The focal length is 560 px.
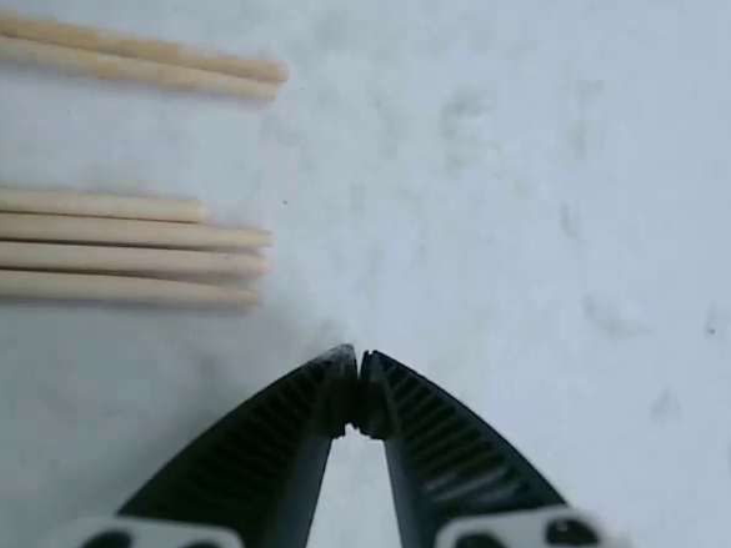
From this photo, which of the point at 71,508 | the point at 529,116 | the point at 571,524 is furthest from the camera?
the point at 529,116

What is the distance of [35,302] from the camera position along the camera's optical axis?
0.128m

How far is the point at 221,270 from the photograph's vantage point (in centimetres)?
14.0

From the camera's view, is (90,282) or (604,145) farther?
(604,145)

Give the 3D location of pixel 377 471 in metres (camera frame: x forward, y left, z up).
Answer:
(0.146, -0.003, -0.051)

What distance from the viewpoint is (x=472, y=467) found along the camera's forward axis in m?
0.094

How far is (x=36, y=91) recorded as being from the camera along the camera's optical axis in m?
0.134

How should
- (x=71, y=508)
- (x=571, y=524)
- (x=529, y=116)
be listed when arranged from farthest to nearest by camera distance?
1. (x=529, y=116)
2. (x=71, y=508)
3. (x=571, y=524)

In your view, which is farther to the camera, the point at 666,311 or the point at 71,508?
the point at 666,311

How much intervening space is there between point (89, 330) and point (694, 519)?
0.599 ft

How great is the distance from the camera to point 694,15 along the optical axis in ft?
0.657

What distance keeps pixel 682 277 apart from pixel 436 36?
112mm

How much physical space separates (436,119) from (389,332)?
0.064 meters

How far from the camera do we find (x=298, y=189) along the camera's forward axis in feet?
0.491

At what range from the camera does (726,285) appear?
0.619 ft

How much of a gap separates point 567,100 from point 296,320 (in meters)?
0.112

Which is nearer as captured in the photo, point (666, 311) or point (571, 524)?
point (571, 524)

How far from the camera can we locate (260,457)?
9.7 centimetres

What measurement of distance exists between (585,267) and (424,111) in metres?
0.069

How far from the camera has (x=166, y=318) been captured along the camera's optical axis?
0.136m

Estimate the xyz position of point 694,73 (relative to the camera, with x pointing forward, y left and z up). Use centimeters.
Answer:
(19.7, -11.7, 7.1)

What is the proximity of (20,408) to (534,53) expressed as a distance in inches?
6.68

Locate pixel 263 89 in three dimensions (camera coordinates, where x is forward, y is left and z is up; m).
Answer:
(0.150, 0.027, 0.048)
